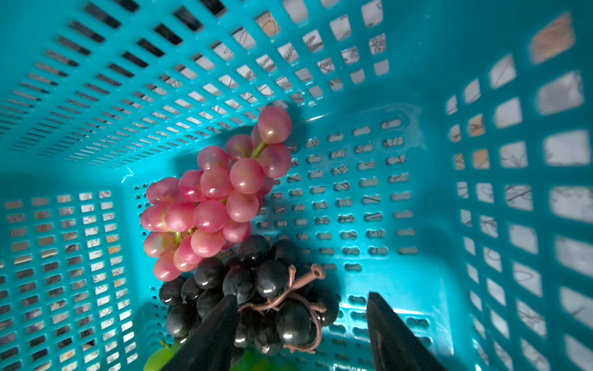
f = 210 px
Operator: Give the horizontal offset in the image from the fingertips to the teal basket at pixel x=416, y=79.
Options: left: 0.058 meters | right: 0.058 meters
Robot: right: 0.058 meters
Operator: Does the robot need to move its hand up or down, as its camera sees things, to point at the teal basket at pixel x=416, y=79?
Options: up | down
Robot: up
Operator: How far ahead, along the approach direction, is the teal basket at pixel x=416, y=79 from the gripper fingers?
Options: 0.028 meters | 0.053 meters
Robot: 0.053 meters
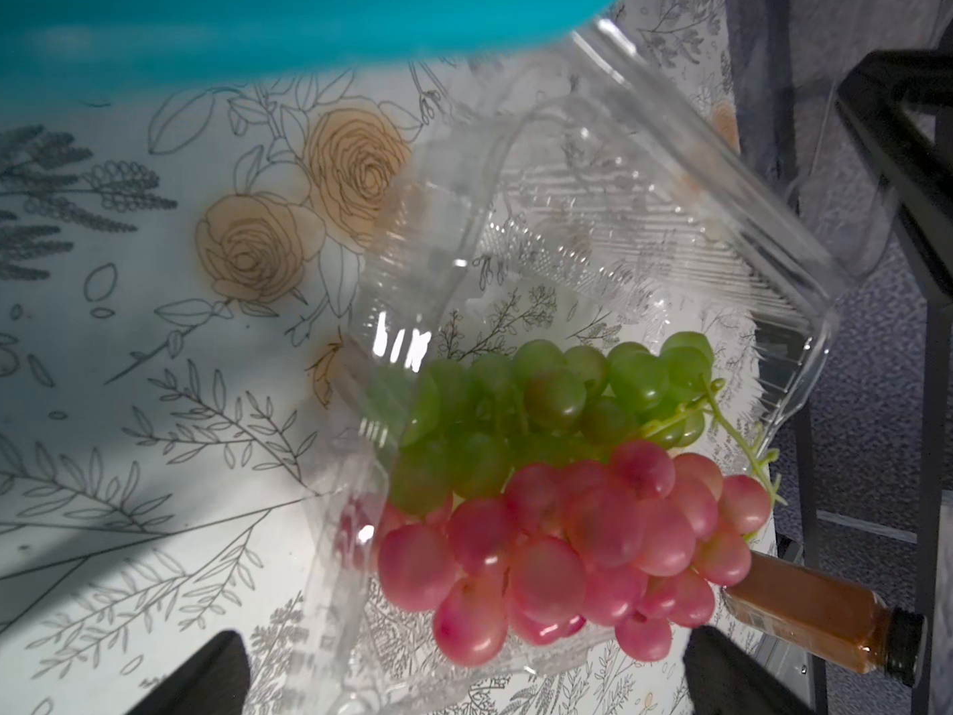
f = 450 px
Operator: Give the horizontal offset in the image from the fingertips to the small brown bottle at pixel x=821, y=618.
Options: left: 0.240 meters | right: 0.240 meters
Robot: right: 0.240 meters
Operator: How far ahead, along the approach direction, is the small brown bottle at pixel x=821, y=618 from the gripper fingers?
Options: 0.567 meters | 0.283 meters | 0.141 meters | 0.071 meters
Robot: 0.141 meters
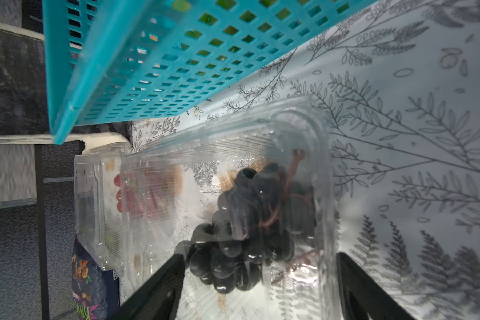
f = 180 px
Operator: Give the horizontal offset in the image from the fingertips to the teal basket at pixel x=115, y=91.
Options: right: 0.091 meters | left: 0.091 meters
Robot: left: 0.091 meters
Operator: How far ahead, along the approach direction, is the teal basket at pixel x=115, y=91 from the gripper fingers?
Options: 0.057 meters | 0.022 meters | 0.014 meters | 0.036 meters
Robot: 0.057 meters
